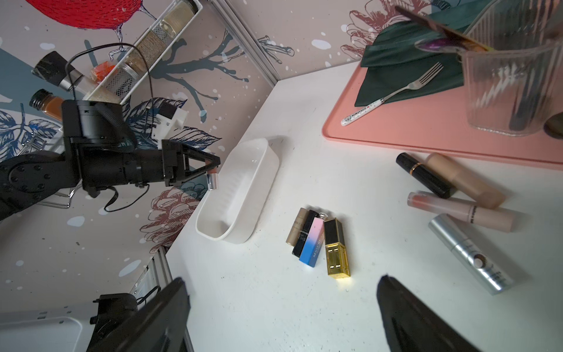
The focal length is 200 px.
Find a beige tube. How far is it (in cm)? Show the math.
Pixel: (487, 196)
Edges: (458, 189), (470, 171)
Size in the image = √((470 - 458)² + (189 - 171)²) = 22 px
True size ≈ 2.4 cm
Distance from the camera = focal length × true size / size in the image = 200 × 2.4 / 22 = 21.8 cm
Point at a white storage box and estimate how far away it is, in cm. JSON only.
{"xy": [231, 206], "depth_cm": 53.6}
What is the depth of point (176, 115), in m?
0.381
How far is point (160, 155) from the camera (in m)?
0.351
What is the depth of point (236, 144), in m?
0.794
